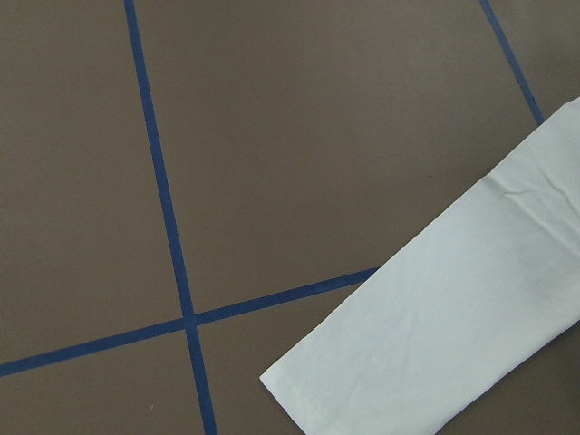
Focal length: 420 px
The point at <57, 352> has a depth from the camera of 36.0 centimetres.
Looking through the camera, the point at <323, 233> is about 40.5 centimetres away.
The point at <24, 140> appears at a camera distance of 41.2 centimetres.
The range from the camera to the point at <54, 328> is 36.5 centimetres.
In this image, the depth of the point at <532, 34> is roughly 48.9 centimetres.
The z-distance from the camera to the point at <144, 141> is 41.9 centimetres.
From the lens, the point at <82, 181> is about 40.4 centimetres away.
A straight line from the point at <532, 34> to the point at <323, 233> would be 35.0 centimetres long.
